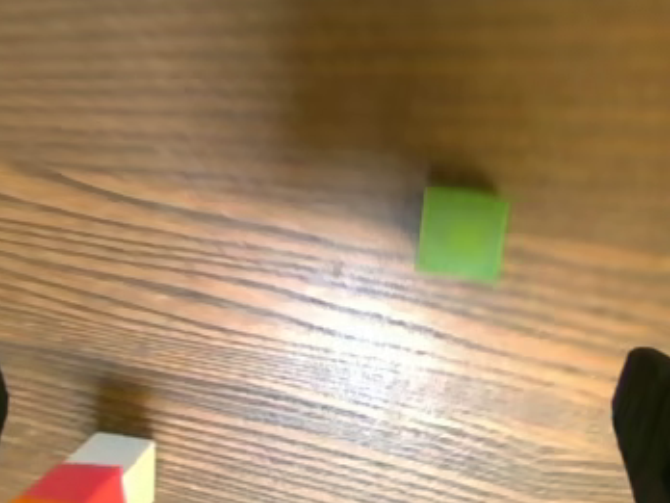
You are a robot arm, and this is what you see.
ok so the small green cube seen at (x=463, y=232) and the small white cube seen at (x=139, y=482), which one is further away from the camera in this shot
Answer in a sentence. The small white cube is more distant.
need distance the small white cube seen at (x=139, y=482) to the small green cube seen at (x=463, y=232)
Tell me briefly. Just about 15 cm.
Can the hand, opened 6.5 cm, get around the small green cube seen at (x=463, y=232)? Yes
